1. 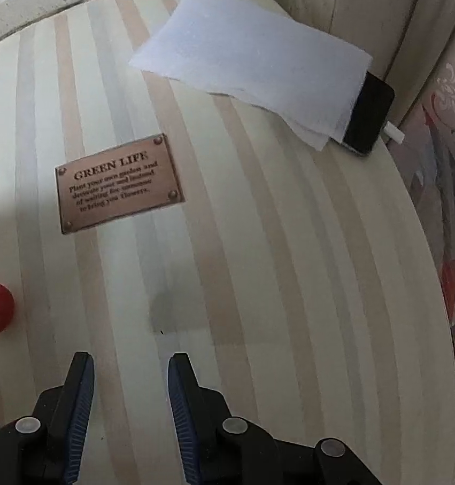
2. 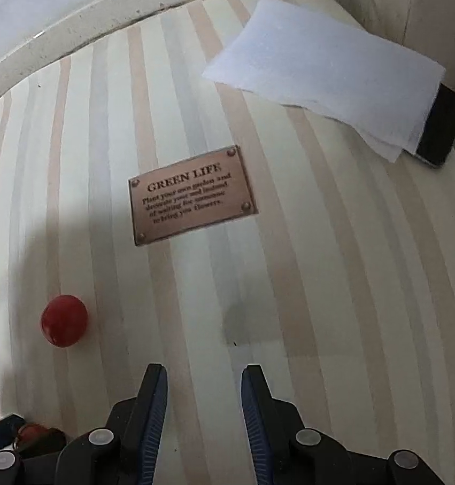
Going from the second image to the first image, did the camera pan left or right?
right
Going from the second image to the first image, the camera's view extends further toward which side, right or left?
right
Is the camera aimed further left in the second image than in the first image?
yes
